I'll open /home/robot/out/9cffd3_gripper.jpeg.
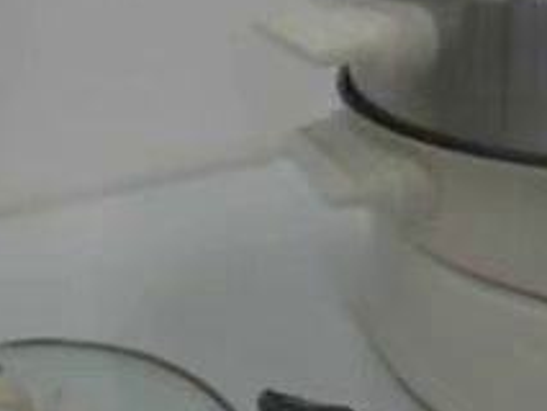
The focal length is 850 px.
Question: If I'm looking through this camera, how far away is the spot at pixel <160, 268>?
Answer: ~57.2 cm

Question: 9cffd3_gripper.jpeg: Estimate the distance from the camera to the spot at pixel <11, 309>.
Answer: ~53.7 cm

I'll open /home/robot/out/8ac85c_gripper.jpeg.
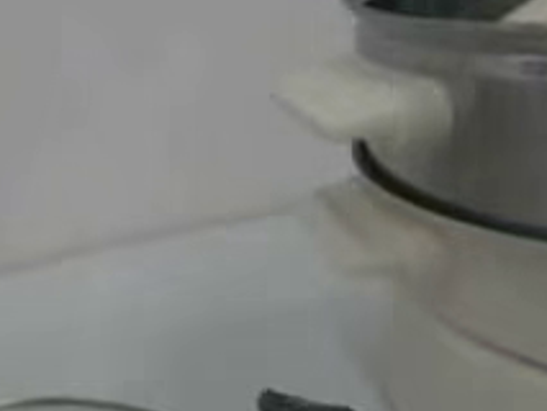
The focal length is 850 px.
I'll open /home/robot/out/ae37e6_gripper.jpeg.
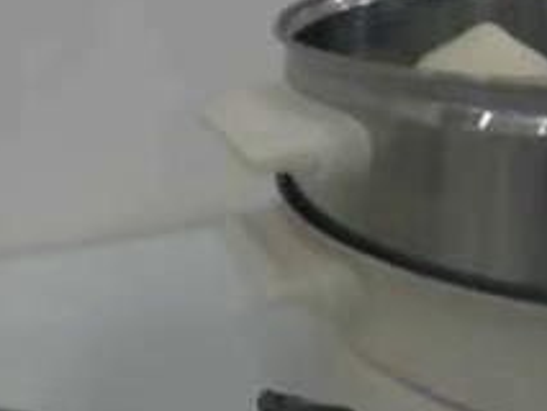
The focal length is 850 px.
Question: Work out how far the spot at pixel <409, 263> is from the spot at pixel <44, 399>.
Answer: ~26.7 cm

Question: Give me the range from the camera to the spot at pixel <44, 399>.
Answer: ~49.6 cm

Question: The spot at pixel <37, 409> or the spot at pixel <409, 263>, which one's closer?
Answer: the spot at pixel <409, 263>

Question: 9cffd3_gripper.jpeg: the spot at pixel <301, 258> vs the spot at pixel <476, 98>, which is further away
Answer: the spot at pixel <301, 258>

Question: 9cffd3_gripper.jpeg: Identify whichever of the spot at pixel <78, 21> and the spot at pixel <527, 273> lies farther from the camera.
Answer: the spot at pixel <78, 21>

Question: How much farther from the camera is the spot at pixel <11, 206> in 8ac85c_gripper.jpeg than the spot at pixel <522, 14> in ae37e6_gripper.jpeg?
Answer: 16.0 cm

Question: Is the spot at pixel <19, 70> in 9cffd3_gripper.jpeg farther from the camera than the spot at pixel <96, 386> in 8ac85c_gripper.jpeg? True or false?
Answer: true

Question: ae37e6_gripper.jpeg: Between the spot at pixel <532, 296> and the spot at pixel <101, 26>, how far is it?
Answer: ~42.5 cm

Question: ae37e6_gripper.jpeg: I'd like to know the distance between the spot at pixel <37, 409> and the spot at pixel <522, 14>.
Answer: ~35.4 cm

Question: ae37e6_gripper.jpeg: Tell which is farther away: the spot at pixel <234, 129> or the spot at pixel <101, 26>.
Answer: the spot at pixel <101, 26>

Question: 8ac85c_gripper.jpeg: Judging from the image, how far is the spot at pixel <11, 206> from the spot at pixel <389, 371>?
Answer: ~34.9 cm

